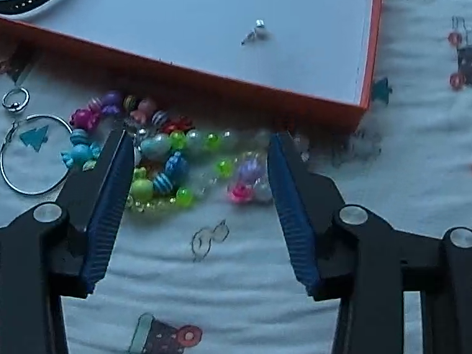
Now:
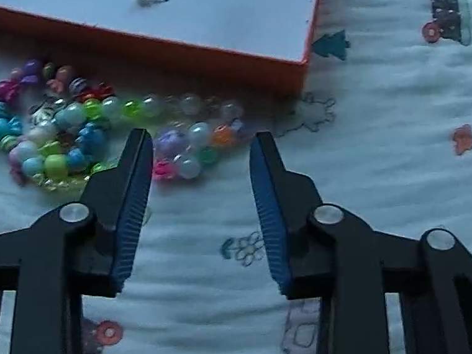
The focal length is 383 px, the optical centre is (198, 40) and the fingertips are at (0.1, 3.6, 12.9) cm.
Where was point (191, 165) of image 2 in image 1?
[266, 189]
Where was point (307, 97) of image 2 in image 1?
[358, 134]
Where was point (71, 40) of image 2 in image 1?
[146, 73]
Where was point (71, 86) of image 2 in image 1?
[154, 118]
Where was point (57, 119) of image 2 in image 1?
[142, 148]
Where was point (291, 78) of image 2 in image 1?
[351, 119]
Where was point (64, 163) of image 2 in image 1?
[150, 187]
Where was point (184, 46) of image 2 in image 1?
[255, 87]
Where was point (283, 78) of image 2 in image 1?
[344, 119]
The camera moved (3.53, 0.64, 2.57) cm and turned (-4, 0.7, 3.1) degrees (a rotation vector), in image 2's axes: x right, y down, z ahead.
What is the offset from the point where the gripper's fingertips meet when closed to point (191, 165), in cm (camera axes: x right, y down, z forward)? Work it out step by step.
Same point in image 1: (266, 189)
Lens distortion: too large to triangulate
Depth ≈ 14.4 cm
Right of the camera ≈ -0.3 cm
Down from the camera ≈ 4.9 cm
From the fingertips = (right, down, depth) - fingertips = (-0.3, 4.9, 14.4) - (0.1, 3.6, 12.9) = (-0.4, 1.3, 1.5) cm
Between the fingers? maybe
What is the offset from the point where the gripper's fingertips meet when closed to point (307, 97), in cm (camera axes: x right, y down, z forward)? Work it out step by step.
Same point in image 1: (358, 134)
Lens distortion: too large to triangulate
Depth ≈ 15.8 cm
Right of the camera ≈ 4.7 cm
Down from the camera ≈ 2.5 cm
From the fingertips = (right, down, depth) - fingertips = (4.7, 2.5, 15.8) - (0.1, 3.6, 12.9) = (4.6, -1.1, 2.9) cm
Between the fingers? no
